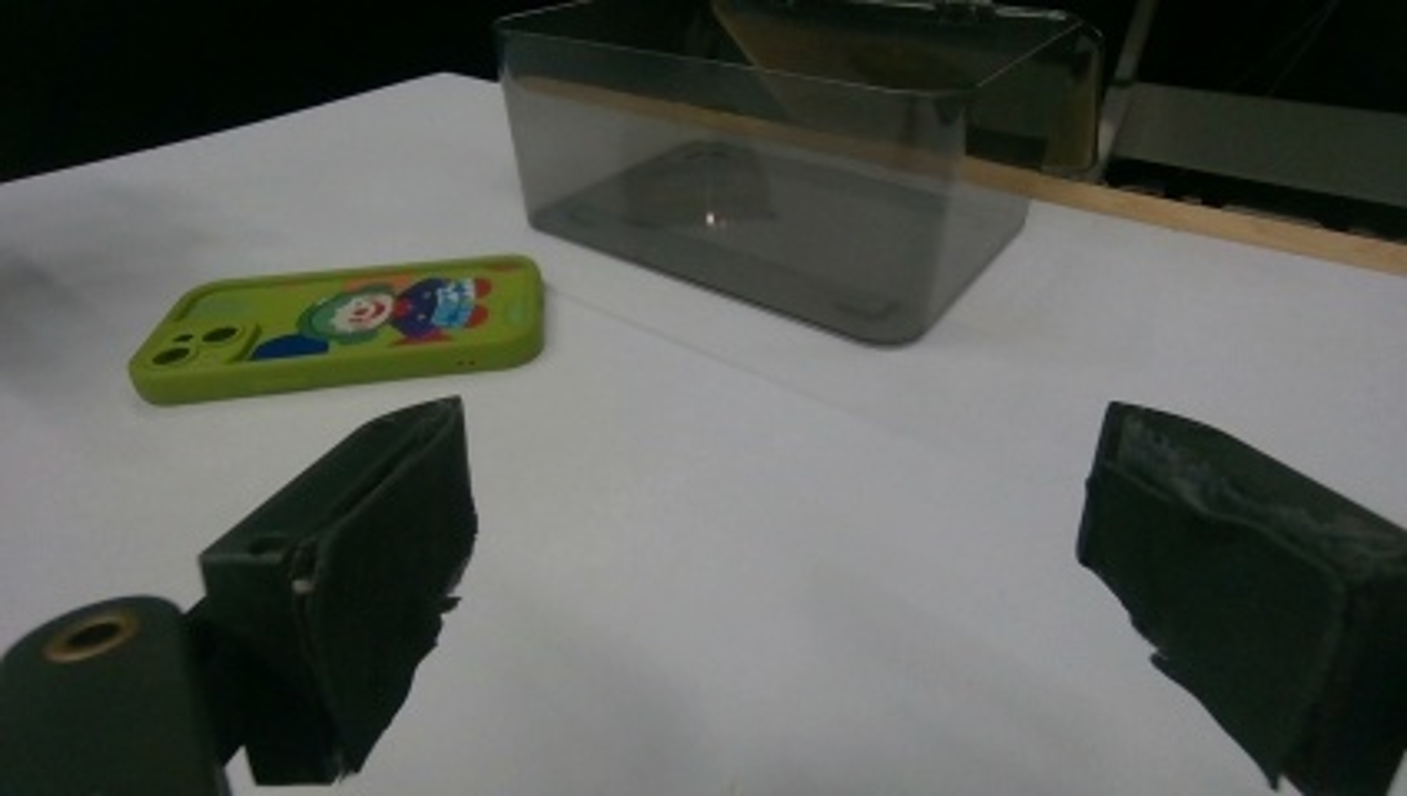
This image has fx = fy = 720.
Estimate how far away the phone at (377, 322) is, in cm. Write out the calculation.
Physical size ≈ 15.3 cm
Edges: (141, 348), (543, 304)
Size in the image = √((543 − 141)² + (348 − 304)²) = 404 px
Depth = focal length × physical size / size in the image = 720 × 15.3 / 404 = 27.3 cm
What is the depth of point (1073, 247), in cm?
35.3
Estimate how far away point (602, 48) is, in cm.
29.3
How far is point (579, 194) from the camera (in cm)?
34.6
